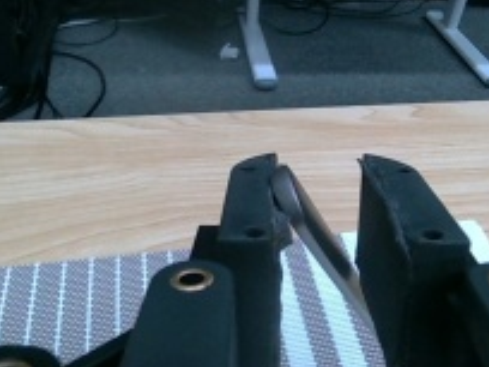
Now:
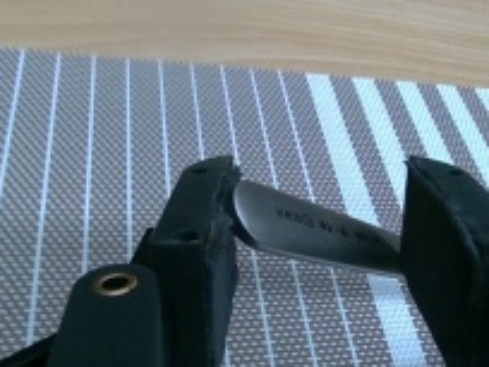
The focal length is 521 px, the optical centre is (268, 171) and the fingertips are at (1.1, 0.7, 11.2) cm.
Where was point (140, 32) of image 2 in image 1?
[79, 233]
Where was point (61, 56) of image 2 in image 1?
[10, 269]
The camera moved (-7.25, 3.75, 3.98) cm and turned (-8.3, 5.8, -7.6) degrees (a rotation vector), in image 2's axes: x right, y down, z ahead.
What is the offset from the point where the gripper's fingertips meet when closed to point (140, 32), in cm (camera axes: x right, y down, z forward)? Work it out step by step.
Same point in image 1: (79, 233)
Lens distortion: small
Without the rotation = (79, 233) rotated by (8.3, -5.8, 7.6) degrees = (16, 128)
Disparity in x = 16 − 140 = -124 px
Pixels from centre = 16 − 268 = -252 px
Depth = (focal length × move right − pixels from centre × move ahead) ÷ disparity = (521 × (-7.25) − (-252) × 3.98) ÷ (-124) = (-3777.25 − (-1002.96)) ÷ (-124) = -2774.29 ÷ (-124) = 22.4 cm
Right of the camera = (x − centre x) × depth ÷ focal length = (140 − 268) × 22.4 ÷ 521 = -5.5 cm
Down from the camera = (y − centre y) × depth ÷ focal length = (32 − 171) × 22.4 ÷ 521 = -6.0 cm
From the fingertips = (right, down, depth) − fingertips = (-5.5, -6.0, 22.4) − (1.1, 0.7, 11.2) = (-6.6, -6.7, 11.2) cm
Between the fingers? no
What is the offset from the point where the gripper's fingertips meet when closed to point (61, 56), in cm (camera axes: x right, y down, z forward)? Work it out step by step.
Same point in image 1: (10, 269)
Lens distortion: small
Without the rotation = (10, 269) rotated by (8.3, -5.8, 7.6) degrees = (-62, 156)
Disparity in x = -62 − 61 = -123 px
Pixels from centre = -62 − 268 = -330 px
Depth = (focal length × move right − pixels from centre × move ahead) ÷ disparity = (521 × (-7.25) − (-330) × 3.98) ÷ (-123) = (-3777.25 − (-1313.4)) ÷ (-123) = -2463.85 ÷ (-123) = 20.0 cm
Right of the camera = (x − centre x) × depth ÷ focal length = (61 − 268) × 20.0 ÷ 521 = -7.9 cm
Down from the camera = (y − centre y) × depth ÷ focal length = (56 − 171) × 20.0 ÷ 521 = -4.4 cm
From the fingertips = (right, down, depth) − fingertips = (-7.9, -4.4, 20.0) − (1.1, 0.7, 11.2) = (-9.0, -5.1, 8.8) cm
Between the fingers? no
